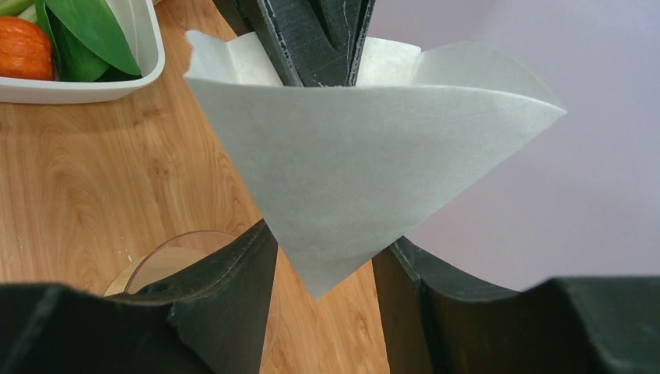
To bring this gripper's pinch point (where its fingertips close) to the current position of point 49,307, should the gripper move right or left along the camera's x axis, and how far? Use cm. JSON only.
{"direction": "left", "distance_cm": 2.2}

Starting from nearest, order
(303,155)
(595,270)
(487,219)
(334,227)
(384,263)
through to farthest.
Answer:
(303,155)
(334,227)
(384,263)
(595,270)
(487,219)

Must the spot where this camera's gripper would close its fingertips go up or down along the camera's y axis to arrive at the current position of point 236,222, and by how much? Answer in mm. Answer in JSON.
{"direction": "down", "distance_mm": 39}

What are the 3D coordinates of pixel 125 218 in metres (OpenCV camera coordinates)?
(-0.249, 0.042, 0.411)

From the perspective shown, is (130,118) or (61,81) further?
(130,118)

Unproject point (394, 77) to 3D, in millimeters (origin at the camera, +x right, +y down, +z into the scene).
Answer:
(29, -45, 141)

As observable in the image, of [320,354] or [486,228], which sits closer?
[320,354]

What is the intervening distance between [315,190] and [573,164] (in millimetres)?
587

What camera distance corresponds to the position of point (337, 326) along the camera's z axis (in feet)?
1.869

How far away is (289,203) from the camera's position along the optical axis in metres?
0.091

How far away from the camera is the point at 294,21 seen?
11.9 centimetres

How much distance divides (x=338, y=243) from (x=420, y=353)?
1.58 inches

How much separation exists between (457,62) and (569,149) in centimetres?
52.3

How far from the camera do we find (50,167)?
377 millimetres

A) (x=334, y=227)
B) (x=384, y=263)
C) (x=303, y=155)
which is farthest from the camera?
(x=384, y=263)

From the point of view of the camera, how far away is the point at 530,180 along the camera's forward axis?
0.564 m

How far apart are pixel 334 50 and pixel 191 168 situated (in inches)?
16.51

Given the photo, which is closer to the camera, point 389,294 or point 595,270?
point 389,294

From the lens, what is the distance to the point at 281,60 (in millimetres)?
118

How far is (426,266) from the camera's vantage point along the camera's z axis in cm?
8.9

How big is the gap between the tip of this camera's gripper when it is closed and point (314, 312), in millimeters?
444

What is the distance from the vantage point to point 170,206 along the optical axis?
453 millimetres

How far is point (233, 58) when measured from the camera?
0.119 m

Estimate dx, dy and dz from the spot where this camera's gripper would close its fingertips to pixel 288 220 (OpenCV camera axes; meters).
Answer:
(-0.005, -0.008, -0.053)

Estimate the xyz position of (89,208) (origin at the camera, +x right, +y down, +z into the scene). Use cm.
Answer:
(-27.9, 2.7, 38.9)

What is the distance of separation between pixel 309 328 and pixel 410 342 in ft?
1.606

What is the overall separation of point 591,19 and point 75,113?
73.1cm
